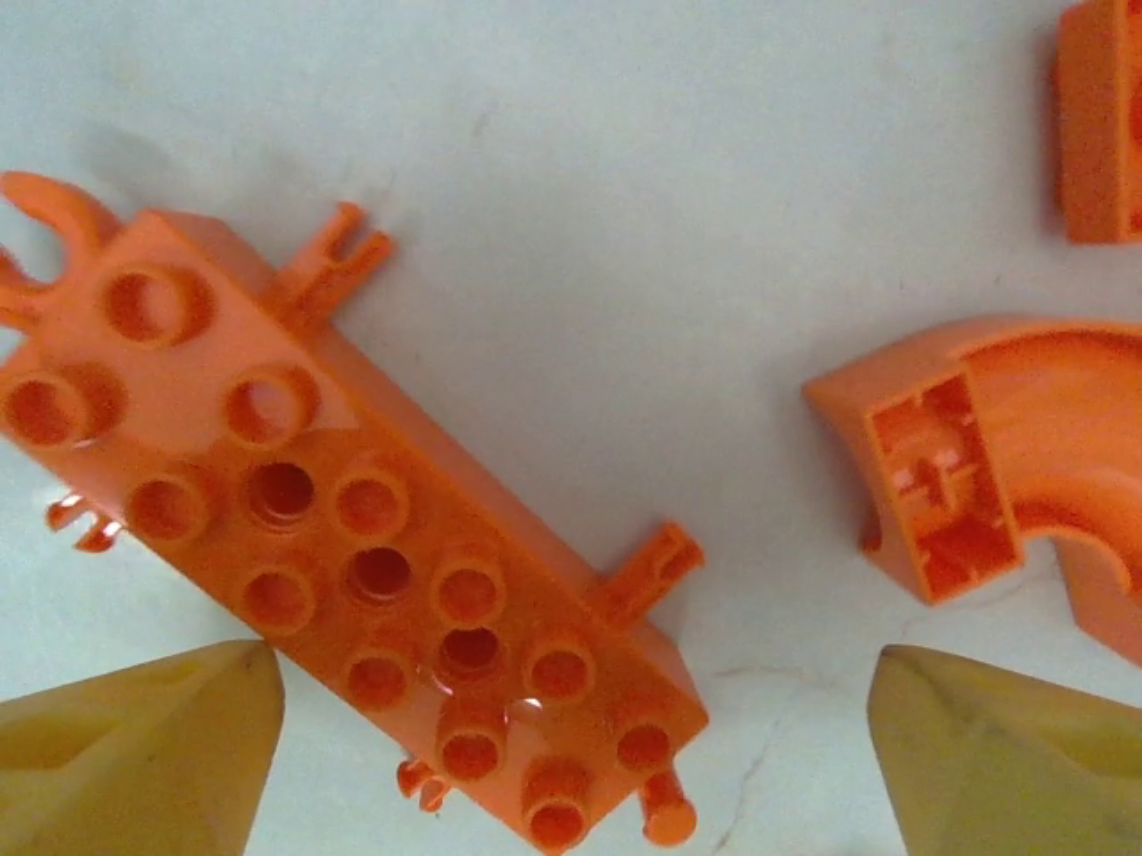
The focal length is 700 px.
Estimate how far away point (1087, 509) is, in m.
0.10
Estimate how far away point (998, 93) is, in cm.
10.0
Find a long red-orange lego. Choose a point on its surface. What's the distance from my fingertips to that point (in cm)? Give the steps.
Where the fingertips would meet: pixel (577, 678), depth ≈ 9.4 cm
Long red-orange lego: pixel (359, 573), depth ≈ 9.1 cm
Forward = object depth − fingertip depth = 9.1 − 9.4 = -0.3 cm
Right of the fingertips ≈ -2.8 cm
Down from the fingertips ≈ -1.5 cm
Distance = √(forward² + right² + down²) = √((-0.3)² + (-2.8)² + (-1.5)²) = 3.2 cm
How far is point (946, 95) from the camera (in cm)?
9.9
